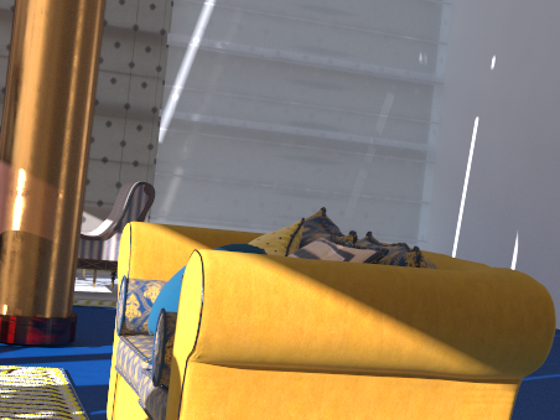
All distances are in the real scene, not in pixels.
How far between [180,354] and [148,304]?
3.76ft

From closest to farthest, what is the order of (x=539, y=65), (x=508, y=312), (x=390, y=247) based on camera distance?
(x=508, y=312) → (x=390, y=247) → (x=539, y=65)

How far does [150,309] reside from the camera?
3.98 m

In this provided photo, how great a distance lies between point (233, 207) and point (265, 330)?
33.6 ft

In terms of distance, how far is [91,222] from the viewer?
12.7 m

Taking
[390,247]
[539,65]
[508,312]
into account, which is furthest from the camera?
[539,65]

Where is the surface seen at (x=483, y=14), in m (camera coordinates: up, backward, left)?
(2.30, -12.69, -2.38)

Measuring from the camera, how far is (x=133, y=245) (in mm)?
4197

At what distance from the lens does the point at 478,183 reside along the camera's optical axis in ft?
40.6

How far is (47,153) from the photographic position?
632 centimetres

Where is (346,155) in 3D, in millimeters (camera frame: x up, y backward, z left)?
(662, -13318, -807)

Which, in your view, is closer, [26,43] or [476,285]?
[476,285]

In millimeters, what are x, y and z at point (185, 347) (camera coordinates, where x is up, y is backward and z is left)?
(-345, -2805, 235)

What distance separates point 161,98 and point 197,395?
10308 mm

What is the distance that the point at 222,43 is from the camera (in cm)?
1286

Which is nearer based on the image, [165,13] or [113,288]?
[113,288]

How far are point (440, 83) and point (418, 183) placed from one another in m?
1.29

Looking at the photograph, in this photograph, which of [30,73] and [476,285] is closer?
[476,285]

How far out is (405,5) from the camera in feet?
44.1

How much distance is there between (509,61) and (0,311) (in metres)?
7.27

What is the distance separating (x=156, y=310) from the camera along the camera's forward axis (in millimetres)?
3603

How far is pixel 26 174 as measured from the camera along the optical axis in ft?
20.7

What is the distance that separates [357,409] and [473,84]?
10236 mm
